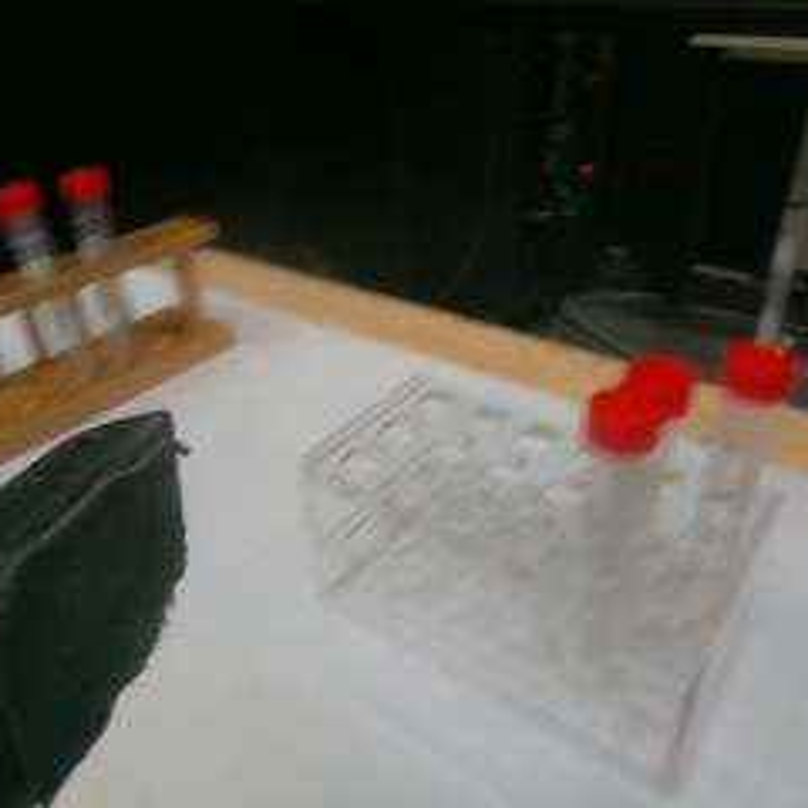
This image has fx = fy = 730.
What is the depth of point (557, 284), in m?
1.980
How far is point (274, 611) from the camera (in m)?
0.304
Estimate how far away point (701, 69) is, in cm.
148.3
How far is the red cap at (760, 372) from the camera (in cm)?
19.7
